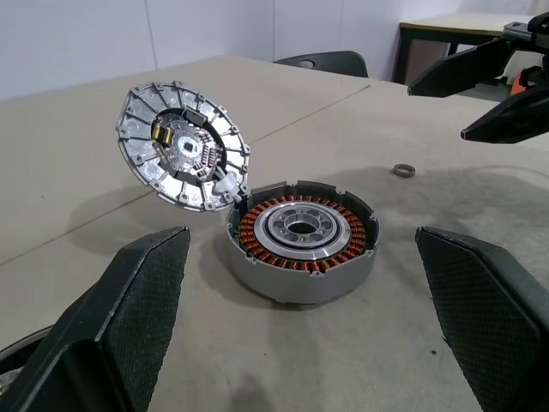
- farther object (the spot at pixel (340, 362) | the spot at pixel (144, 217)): the spot at pixel (144, 217)
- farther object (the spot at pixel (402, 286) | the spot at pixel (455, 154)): the spot at pixel (455, 154)
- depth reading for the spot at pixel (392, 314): 0.180 metres
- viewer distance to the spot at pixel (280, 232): 0.195 metres
